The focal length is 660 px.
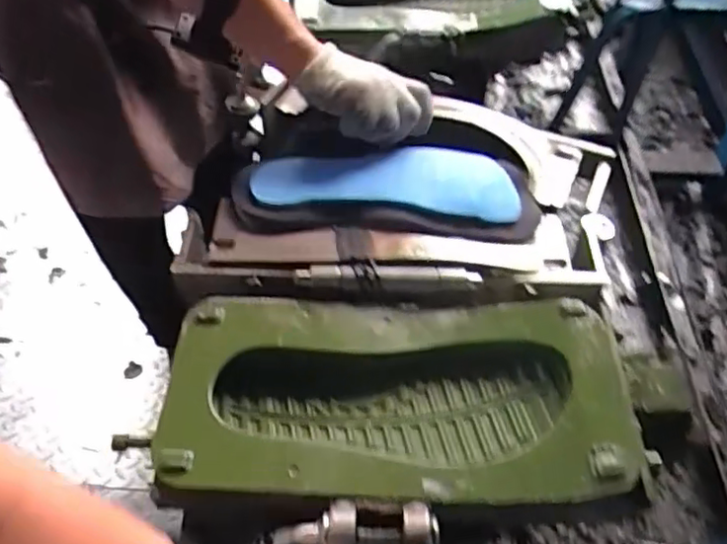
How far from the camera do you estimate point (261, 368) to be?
546 mm

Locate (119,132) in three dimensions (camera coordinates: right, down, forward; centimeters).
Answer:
(-37.4, -21.3, 101.3)

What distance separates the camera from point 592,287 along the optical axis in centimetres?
61.1

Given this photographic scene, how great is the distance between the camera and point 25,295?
64.90 inches

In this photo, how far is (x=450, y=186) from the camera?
2.091 ft

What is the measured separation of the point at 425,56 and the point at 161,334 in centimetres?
88.6

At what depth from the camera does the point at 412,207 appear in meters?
0.619

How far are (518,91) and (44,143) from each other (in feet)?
2.444

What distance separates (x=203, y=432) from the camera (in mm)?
494

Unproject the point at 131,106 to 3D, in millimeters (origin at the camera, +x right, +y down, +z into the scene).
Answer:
(-345, -247, 985)

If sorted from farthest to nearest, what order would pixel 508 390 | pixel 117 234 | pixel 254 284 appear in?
1. pixel 117 234
2. pixel 254 284
3. pixel 508 390

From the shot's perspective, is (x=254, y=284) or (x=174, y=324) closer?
(x=254, y=284)

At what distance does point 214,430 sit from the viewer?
1.624ft

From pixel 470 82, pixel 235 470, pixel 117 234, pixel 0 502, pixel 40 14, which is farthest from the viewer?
pixel 117 234

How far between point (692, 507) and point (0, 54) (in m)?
1.007

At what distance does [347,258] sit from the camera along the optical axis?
595 mm

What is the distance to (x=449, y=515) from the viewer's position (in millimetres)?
482

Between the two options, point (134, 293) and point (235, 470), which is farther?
point (134, 293)

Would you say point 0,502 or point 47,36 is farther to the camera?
point 47,36

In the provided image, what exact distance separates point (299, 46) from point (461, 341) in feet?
1.040

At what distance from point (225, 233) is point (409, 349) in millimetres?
212

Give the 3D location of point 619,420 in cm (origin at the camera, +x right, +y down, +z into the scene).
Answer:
(18.9, 10.9, 48.9)

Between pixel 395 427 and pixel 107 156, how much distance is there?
72.7 centimetres
